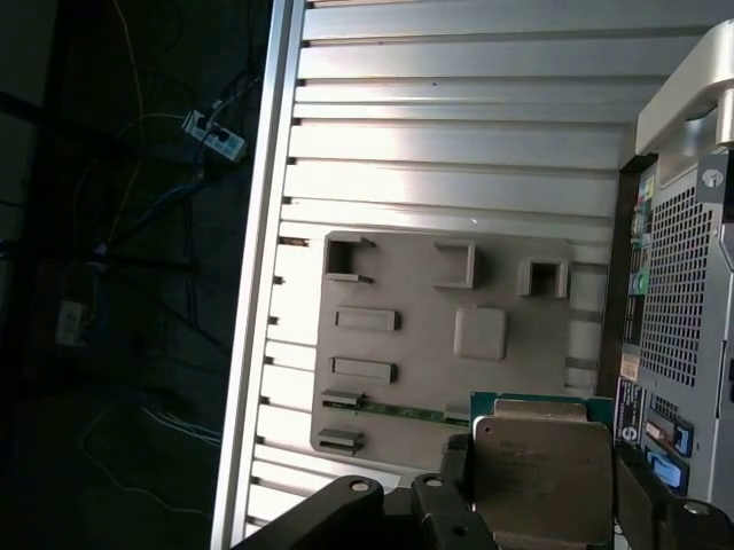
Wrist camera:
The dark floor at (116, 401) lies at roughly 1.39 meters from the camera.
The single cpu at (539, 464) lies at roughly 0.15 meters from the camera.
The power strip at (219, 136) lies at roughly 1.36 meters from the camera.
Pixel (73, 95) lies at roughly 1.49 meters from the camera.
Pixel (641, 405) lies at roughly 0.27 meters from the camera.
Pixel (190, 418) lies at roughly 1.32 meters from the camera.
